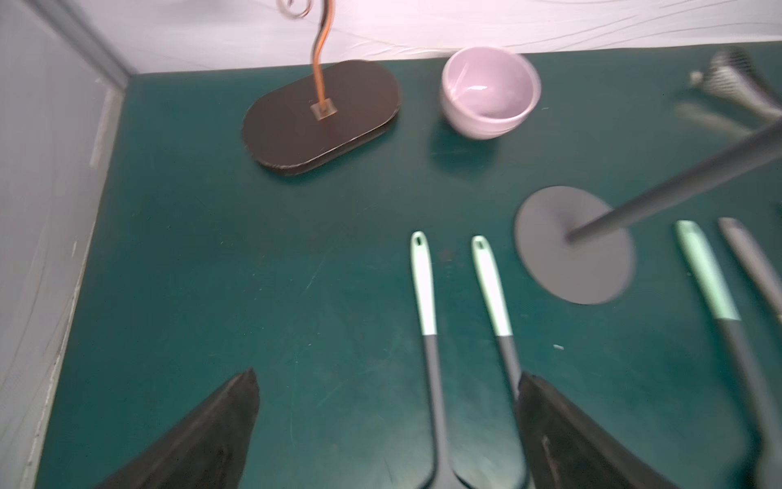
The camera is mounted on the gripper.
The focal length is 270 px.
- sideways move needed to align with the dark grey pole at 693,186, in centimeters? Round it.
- For the dark grey pole at 693,186: 22 centimeters to the right.
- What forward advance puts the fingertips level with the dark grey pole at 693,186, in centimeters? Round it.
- About 13 centimeters.
